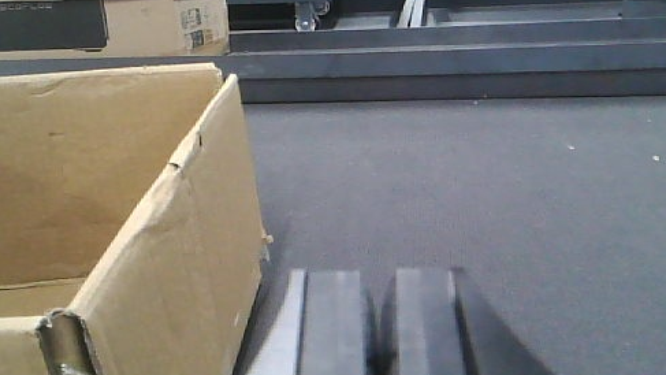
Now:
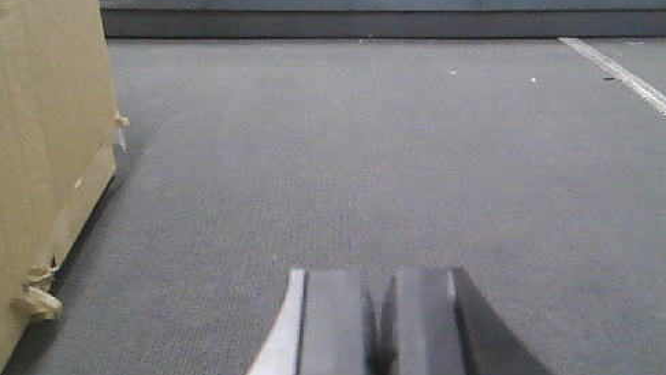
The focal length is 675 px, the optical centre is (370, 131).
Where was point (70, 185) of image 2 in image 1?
[231, 325]
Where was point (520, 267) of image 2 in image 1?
out of view
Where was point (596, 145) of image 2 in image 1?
out of view
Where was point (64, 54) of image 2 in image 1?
[225, 212]
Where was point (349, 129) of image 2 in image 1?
[469, 226]
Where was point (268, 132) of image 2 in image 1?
[393, 229]
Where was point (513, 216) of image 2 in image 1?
[636, 352]
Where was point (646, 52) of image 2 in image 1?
out of view
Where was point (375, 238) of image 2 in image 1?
hidden
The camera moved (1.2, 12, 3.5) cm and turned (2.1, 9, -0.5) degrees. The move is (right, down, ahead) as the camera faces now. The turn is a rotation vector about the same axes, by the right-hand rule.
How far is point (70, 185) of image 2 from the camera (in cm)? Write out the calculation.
Match in image 1: (231, 325)
Lens distortion: small
Corrected for the turn = (231, 325) rotated by (-2.1, -9, 0.5) degrees = (111, 360)
Parallax in y = 360 - 185 = 175 px
Pixels from centre = 360 - 131 = 229 px
Depth = (focal length * move down - pixels from centre * move ahead) / parallax = (675 * 12 - 229 * 3.5) / 175 = (8100 - 801.5) / 175 = 7298.5 / 175 = 41.7 cm
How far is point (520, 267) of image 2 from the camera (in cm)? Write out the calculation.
Match in image 1: out of view, so can't triangulate
Depth: about 41.8 cm
